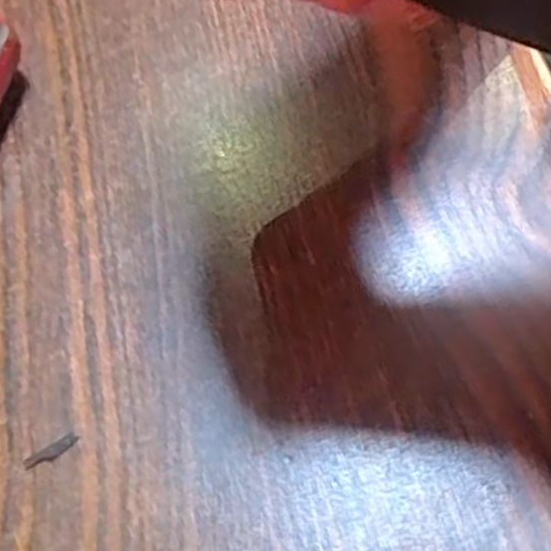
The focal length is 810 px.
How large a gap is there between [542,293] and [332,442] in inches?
2.50

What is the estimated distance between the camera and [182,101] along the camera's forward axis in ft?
0.756

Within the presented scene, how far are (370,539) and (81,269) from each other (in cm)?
9.7

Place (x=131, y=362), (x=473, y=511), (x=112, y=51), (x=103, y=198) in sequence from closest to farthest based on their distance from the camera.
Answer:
(x=473, y=511) → (x=131, y=362) → (x=103, y=198) → (x=112, y=51)

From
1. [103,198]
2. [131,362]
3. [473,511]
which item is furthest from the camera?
[103,198]

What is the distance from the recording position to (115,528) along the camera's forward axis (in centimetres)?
17.6

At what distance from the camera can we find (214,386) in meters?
0.189

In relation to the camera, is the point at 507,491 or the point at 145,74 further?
the point at 145,74

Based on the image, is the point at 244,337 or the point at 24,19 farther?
the point at 24,19

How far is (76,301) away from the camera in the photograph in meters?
0.203

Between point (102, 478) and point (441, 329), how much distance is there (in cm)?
8.5

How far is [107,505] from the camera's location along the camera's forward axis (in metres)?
0.178

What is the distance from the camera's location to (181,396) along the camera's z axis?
188mm

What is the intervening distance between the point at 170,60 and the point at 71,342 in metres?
0.091

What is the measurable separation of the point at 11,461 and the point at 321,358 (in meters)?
0.073

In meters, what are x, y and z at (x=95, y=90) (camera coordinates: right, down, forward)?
(-0.052, -0.053, 0.235)

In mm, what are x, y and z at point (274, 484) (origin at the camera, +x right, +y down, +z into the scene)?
(0, 46, 177)

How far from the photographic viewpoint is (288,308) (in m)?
0.197

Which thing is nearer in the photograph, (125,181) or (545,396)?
(545,396)

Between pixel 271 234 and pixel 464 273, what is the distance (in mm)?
49

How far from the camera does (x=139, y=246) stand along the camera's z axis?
209 mm

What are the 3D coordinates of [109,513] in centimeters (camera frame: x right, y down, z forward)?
(-3.6, 5.2, 17.8)

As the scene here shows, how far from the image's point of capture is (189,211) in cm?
21.4
